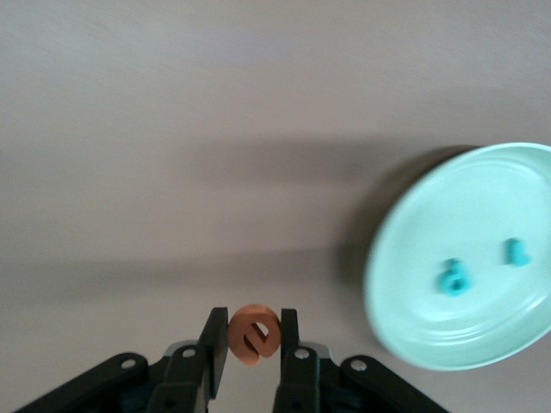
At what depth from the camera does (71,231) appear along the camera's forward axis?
235 mm

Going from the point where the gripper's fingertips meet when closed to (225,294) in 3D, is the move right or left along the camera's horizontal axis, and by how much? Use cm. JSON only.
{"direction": "left", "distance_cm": 3.1}

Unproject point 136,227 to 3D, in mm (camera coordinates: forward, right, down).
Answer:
(240, -102, 14)

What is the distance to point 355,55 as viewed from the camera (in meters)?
0.222

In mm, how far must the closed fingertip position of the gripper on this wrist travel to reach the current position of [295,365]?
56

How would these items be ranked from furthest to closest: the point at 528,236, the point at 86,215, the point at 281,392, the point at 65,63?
the point at 528,236
the point at 86,215
the point at 65,63
the point at 281,392

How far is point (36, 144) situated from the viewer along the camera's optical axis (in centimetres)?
21.5

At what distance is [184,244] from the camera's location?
24.9 centimetres

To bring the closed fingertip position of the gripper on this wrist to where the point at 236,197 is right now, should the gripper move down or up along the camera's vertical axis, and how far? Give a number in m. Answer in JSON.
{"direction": "up", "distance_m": 0.067}

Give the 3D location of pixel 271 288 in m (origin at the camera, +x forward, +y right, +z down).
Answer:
(0.270, -0.005, 0.065)

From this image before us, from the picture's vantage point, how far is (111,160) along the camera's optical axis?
224mm

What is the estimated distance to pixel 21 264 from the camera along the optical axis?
238mm

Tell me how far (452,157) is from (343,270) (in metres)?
0.122

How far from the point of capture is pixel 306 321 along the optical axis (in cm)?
28.4

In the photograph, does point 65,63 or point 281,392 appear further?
point 65,63

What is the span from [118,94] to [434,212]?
242 millimetres

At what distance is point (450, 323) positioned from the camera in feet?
0.979

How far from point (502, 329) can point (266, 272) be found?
22.4cm

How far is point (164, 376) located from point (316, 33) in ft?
0.687

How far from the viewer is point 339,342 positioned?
0.296 m

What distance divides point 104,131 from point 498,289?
343mm

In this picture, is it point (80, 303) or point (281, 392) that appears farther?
point (80, 303)

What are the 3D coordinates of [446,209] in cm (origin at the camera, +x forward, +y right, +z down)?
(26.1, 13.3, 0.1)

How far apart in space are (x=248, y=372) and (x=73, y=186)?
0.687 feet

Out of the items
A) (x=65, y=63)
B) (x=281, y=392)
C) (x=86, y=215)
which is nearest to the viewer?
(x=281, y=392)

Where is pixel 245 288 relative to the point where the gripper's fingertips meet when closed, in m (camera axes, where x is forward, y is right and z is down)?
(0.104, -0.015, 0.005)

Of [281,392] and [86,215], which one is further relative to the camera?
[86,215]
